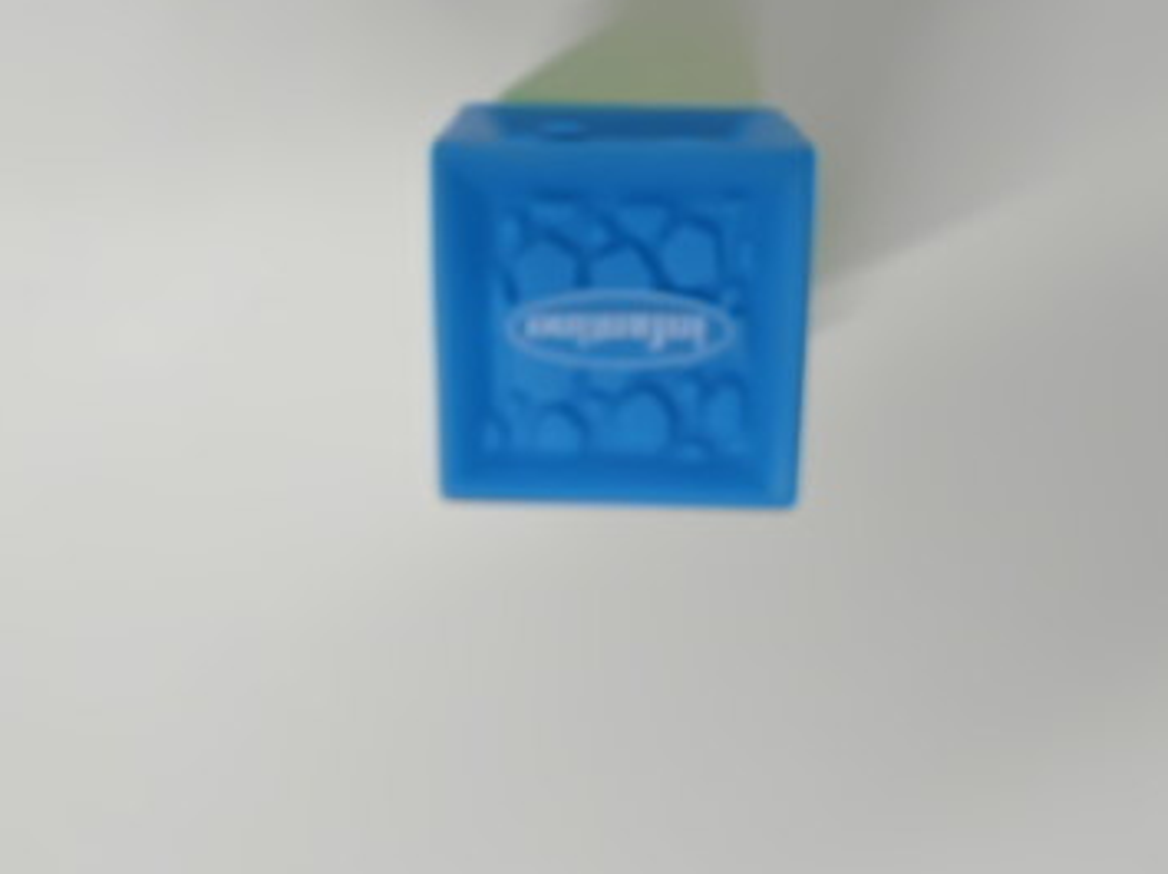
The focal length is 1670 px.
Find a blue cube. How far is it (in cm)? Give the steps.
Location: (625, 249)
Edges: (436, 299), (805, 309)
Span in the image = √((805 - 436)² + (309 - 299)²) = 369 px
True span ≈ 5.2 cm
Depth = focal length · true span / span in the image = 1670 · 5.2 / 369 = 23.5 cm
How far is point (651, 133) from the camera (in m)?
0.256
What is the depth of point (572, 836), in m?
0.380
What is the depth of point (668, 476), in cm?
24.4
